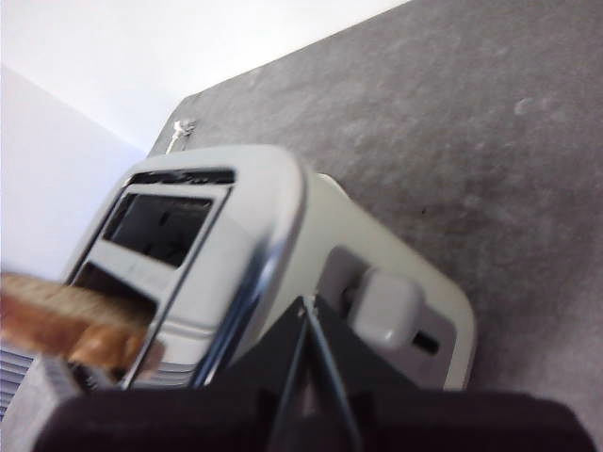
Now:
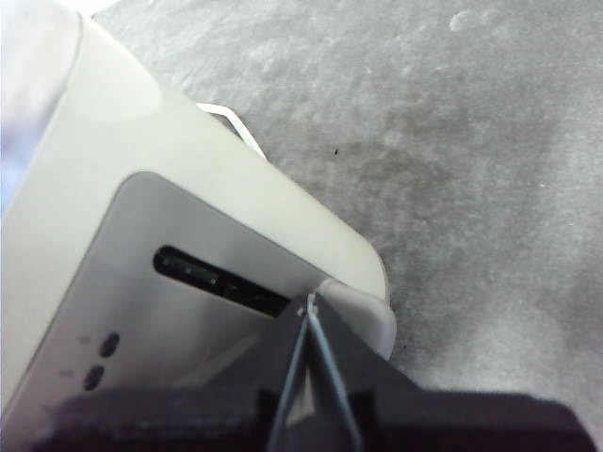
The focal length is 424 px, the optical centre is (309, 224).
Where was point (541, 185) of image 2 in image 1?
[595, 240]
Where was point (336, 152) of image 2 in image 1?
[423, 211]
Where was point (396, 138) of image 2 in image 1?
[474, 201]
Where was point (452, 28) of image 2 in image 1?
[517, 112]
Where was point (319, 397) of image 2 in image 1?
on the gripper
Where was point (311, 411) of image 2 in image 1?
moved
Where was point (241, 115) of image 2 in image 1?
[339, 181]
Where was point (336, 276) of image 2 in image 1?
[436, 309]
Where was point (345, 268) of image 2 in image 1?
[442, 304]
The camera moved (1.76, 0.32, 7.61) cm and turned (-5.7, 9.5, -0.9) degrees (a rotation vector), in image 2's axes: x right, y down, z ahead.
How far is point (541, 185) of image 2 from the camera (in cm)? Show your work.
In image 1: (595, 240)
Lens distortion: small
Corrected for the turn = (595, 240) rotated by (5.7, -9.5, 0.9) degrees = (502, 202)
Parallax in x = 502 - 541 = -39 px
Pixels from centre = 502 - 309 = 193 px
Depth = (focal length * move right - pixels from centre * move ahead) / parallax = (424 * 1.76 - 193 * 7.61) / (-39) = (746.24 - 1468.73) / (-39) = -722.49 / (-39) = 18.5 cm
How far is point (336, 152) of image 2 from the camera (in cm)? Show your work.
In image 1: (423, 211)
Lens distortion: small
Corrected for the turn = (423, 211) rotated by (5.7, -9.5, 0.9) degrees = (351, 171)
Parallax in y = 171 - 152 = 19 px
Pixels from centre = 171 - 224 = -53 px
Depth = (focal length * move down - pixels from centre * move ahead) / parallax = (424 * 0.32 - (-53) * 7.61) / 19 = (135.68 - (-403.33)) / 19 = 539.01 / 19 = 28.4 cm
